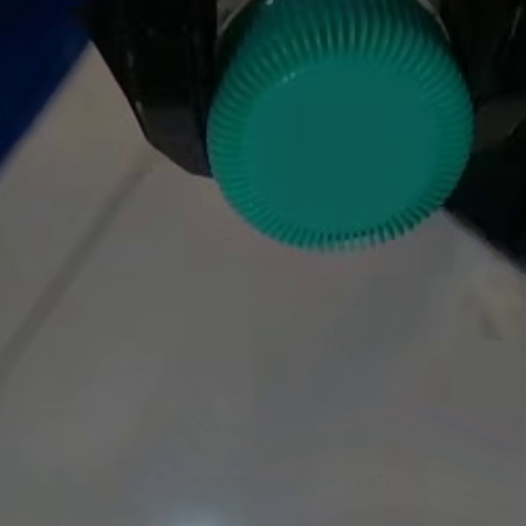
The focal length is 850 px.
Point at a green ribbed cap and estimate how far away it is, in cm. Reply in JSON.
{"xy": [343, 124], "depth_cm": 8.2}
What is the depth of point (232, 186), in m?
0.087
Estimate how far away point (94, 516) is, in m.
0.488
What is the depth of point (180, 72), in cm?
7.8
